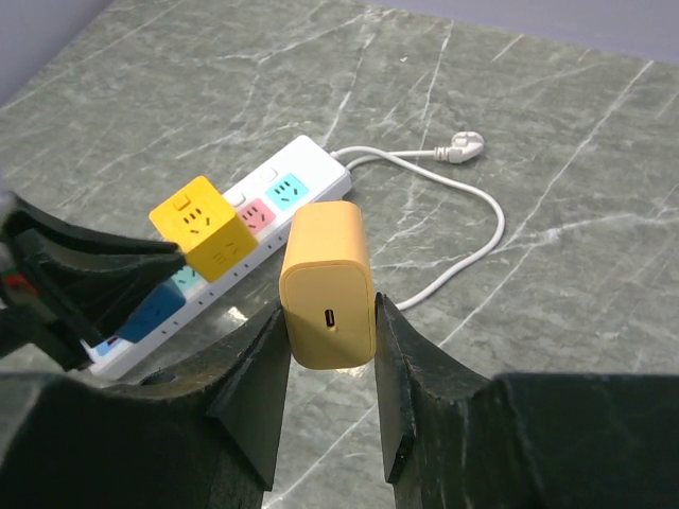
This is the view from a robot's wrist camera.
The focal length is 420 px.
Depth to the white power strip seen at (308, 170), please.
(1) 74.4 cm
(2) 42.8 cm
2

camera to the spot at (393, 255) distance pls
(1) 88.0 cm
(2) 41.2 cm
2

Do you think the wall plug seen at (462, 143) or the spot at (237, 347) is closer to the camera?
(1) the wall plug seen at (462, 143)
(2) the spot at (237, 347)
2

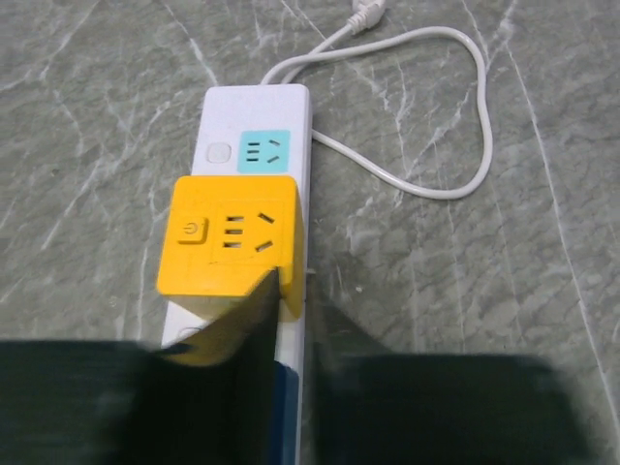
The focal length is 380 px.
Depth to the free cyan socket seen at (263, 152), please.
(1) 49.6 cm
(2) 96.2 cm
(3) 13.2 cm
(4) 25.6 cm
4

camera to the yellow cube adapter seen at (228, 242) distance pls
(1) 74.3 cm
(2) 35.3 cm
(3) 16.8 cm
3

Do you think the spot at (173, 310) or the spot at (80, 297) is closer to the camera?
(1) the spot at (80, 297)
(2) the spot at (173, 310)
2

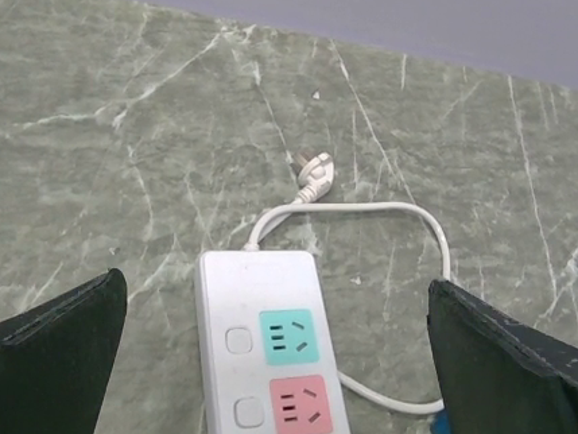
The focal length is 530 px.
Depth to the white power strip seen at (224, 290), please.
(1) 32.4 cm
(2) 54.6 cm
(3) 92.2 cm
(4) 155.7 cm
1

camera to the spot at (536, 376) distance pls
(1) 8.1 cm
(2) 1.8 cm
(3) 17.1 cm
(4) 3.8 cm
1

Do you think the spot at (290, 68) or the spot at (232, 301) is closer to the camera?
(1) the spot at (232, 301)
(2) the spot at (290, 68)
1

